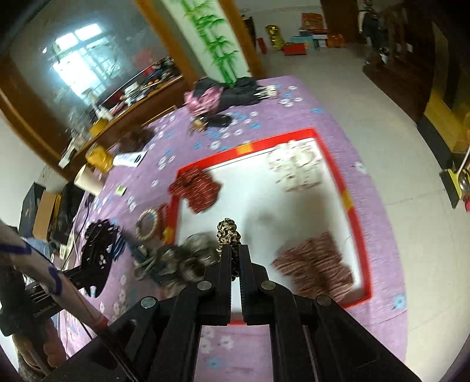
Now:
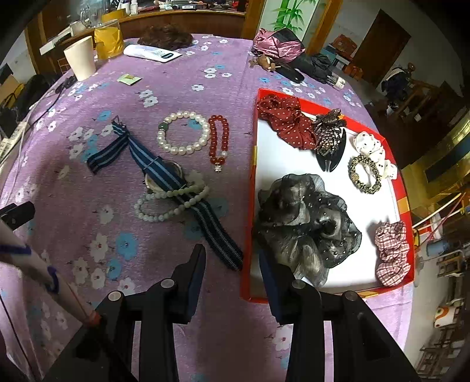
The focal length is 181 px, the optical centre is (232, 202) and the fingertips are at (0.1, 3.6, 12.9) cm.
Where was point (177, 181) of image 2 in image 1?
[144, 257]
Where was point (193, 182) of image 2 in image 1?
[153, 255]
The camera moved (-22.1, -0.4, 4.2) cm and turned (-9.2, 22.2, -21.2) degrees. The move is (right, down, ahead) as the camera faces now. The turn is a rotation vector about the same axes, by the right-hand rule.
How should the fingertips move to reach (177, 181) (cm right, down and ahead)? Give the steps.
In image 1: (144, 257)
Lens distortion: too large to triangulate
Depth ≈ 16.8 cm
Right of the camera ≈ -5.2 cm
Down from the camera ≈ -2.1 cm
From the fingertips = (right, down, depth) − fingertips = (-5.2, -2.1, 16.8) − (0.1, 3.6, 12.9) = (-5.3, -5.7, 3.9) cm
Between the fingers? no
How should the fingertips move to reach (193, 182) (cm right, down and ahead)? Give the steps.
In image 1: (153, 255)
Lens distortion: too large to triangulate
Depth ≈ 18.3 cm
Right of the camera = (x − centre x) × depth ÷ focal length = (193 − 232) × 18.3 ÷ 181 = -3.9 cm
Down from the camera = (y − centre y) × depth ÷ focal length = (182 − 202) × 18.3 ÷ 181 = -2.0 cm
From the fingertips = (right, down, depth) − fingertips = (-3.9, -2.0, 18.3) − (0.1, 3.6, 12.9) = (-4.0, -5.6, 5.4) cm
Between the fingers? no
